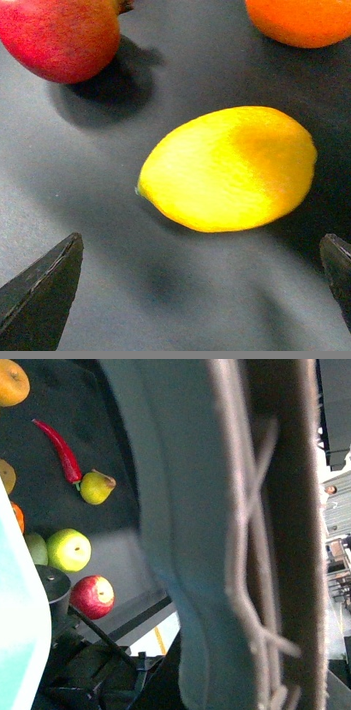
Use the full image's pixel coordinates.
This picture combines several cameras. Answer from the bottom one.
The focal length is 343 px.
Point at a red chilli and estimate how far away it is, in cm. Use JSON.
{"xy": [59, 450], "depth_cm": 70.8}
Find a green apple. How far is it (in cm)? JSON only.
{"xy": [70, 550], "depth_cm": 59.2}
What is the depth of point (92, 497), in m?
0.73
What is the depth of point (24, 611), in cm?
21.6
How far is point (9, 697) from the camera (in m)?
0.18
